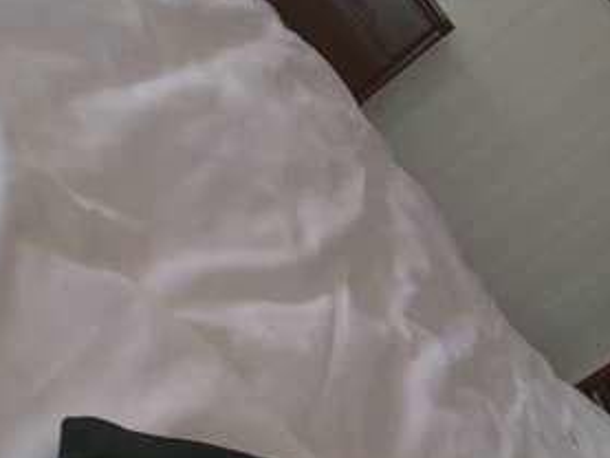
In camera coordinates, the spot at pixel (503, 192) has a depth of 3.52 metres.
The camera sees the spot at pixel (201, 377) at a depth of 0.37 metres.
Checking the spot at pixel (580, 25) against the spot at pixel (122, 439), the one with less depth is the spot at pixel (122, 439).
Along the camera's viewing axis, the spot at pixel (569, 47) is 3.36 metres out.
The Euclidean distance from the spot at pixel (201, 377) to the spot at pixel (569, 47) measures 3.25 metres.
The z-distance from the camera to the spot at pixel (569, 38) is 3.35 metres.
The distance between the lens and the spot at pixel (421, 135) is 3.48 metres.
